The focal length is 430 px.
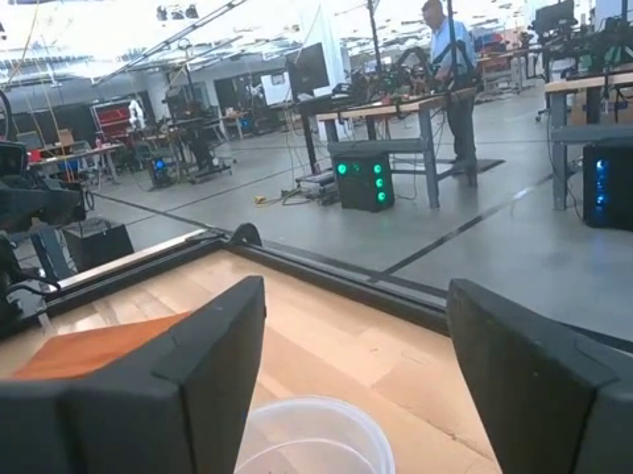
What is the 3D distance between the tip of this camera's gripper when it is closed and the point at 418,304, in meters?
0.36

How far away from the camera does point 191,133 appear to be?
17.569 feet

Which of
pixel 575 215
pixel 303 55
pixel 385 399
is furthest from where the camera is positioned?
pixel 303 55

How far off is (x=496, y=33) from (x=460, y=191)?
6.933 feet

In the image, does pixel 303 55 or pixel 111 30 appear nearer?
pixel 303 55

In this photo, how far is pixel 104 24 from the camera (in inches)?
190.46

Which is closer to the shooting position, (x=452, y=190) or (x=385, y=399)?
(x=385, y=399)

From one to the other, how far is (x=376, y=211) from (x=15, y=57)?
4281 mm

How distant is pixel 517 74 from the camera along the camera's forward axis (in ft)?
15.49

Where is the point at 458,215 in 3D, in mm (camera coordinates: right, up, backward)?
(1109, 171, -3330)

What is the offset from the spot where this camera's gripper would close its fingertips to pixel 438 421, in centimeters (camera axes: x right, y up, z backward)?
(8.0, -12.0, -20.7)

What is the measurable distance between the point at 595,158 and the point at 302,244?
2.06 metres

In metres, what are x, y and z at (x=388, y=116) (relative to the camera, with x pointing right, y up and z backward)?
(0.572, 0.964, -3.391)

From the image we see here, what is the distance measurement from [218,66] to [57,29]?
1.77m

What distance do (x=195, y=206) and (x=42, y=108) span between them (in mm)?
2082

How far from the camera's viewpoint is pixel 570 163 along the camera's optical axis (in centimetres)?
309.0

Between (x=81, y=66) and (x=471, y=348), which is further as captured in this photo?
(x=81, y=66)

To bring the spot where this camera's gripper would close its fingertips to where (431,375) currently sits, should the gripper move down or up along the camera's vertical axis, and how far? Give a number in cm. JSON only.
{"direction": "down", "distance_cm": 10.2}

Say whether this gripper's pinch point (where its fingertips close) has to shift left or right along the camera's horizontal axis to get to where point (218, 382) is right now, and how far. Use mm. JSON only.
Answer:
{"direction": "left", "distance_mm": 27}

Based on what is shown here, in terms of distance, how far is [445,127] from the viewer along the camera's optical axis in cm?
402.3

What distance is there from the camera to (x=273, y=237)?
3.69 metres

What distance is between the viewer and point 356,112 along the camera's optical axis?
3525 millimetres

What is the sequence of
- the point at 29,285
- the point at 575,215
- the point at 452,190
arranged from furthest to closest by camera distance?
the point at 452,190 > the point at 575,215 > the point at 29,285

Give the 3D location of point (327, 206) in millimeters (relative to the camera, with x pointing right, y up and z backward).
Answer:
(111, 313, -4286)

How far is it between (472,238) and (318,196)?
1904 mm

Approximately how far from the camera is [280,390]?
1.268 feet

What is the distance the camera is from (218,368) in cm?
7.3
